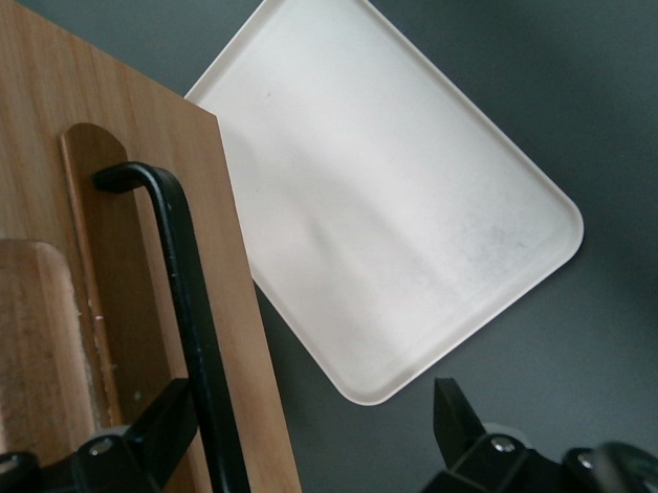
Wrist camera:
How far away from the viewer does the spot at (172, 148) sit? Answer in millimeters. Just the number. 208
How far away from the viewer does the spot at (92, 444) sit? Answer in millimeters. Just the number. 98
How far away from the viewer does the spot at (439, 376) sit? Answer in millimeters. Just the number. 371
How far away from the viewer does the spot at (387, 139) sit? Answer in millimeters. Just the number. 382
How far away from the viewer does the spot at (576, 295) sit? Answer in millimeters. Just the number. 331
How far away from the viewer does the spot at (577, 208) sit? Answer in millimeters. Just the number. 329
